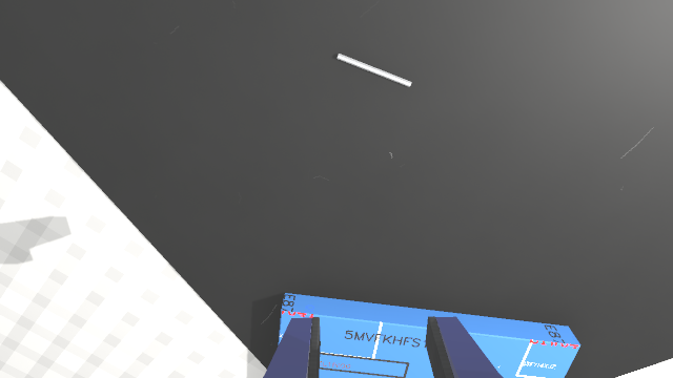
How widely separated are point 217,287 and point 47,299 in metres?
0.135

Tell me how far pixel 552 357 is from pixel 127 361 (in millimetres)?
334

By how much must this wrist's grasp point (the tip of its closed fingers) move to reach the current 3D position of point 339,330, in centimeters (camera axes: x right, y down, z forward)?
(-0.9, 5.8, 17.0)

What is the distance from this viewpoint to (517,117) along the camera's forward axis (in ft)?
0.802

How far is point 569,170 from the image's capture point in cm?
25.8

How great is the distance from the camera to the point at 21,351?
0.342 meters

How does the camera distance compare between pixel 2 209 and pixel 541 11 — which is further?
pixel 2 209

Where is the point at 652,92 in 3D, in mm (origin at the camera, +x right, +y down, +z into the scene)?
(181, -55, 236)

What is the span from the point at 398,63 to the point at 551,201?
5.33 inches

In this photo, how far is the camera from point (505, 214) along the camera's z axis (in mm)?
273

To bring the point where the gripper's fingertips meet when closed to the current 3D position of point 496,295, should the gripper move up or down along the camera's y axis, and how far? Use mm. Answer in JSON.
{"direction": "down", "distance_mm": 36}

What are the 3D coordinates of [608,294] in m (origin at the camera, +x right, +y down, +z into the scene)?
(0.196, 0.076, 0.298)

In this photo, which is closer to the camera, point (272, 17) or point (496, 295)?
point (272, 17)

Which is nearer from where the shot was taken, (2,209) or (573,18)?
(573,18)

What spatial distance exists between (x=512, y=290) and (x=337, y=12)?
0.225 metres

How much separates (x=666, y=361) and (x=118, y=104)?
44.2cm

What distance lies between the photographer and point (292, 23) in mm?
226

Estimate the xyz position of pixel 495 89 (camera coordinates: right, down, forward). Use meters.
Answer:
(0.092, -0.057, 0.238)

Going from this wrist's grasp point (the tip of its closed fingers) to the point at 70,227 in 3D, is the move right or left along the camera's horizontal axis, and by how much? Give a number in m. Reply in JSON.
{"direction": "left", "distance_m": 0.196}

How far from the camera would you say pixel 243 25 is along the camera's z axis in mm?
227

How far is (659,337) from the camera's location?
1.031 feet

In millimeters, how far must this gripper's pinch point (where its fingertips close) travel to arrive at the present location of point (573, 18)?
202

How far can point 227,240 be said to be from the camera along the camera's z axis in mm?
287

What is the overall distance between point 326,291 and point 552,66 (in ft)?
0.677

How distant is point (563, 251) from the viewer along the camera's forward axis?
0.284 meters
